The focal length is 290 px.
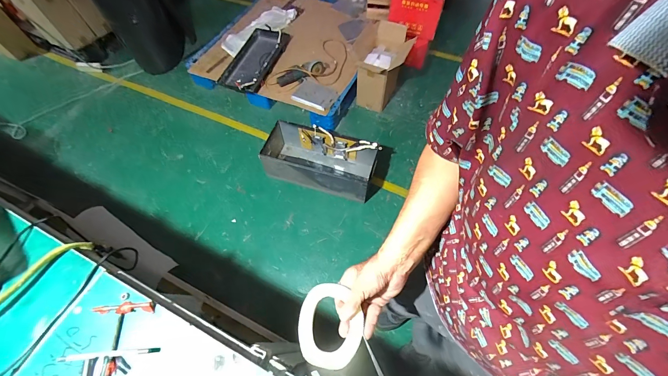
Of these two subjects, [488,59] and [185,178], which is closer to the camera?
[488,59]

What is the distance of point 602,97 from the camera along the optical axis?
16.3 centimetres

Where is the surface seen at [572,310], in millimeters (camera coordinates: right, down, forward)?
(168, 86, 202)

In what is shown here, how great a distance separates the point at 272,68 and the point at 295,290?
132.1 centimetres

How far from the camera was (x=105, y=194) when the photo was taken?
5.030 feet

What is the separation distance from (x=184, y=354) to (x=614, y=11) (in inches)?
28.50

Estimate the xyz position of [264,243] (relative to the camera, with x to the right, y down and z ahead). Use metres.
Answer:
(-0.346, 0.276, 1.435)

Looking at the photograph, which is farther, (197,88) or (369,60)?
(197,88)

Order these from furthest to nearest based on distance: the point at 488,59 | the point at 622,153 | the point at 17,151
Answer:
the point at 17,151
the point at 488,59
the point at 622,153

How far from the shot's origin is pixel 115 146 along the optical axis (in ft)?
5.519

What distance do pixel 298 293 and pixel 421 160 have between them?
104.8cm

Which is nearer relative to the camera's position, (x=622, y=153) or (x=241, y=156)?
(x=622, y=153)

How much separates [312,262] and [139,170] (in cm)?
111.2

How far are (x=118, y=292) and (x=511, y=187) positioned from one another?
71.7 centimetres

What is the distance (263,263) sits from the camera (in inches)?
54.79

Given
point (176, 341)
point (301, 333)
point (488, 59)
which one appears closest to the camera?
point (488, 59)

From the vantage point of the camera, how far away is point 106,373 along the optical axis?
51.4cm

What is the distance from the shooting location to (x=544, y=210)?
0.205 metres

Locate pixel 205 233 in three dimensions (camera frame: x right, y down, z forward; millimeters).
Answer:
(-643, 226, 1440)

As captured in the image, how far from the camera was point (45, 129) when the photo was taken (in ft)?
5.373

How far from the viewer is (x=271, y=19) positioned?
199.6cm

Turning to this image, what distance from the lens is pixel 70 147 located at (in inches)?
63.93

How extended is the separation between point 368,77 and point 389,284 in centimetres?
154.7
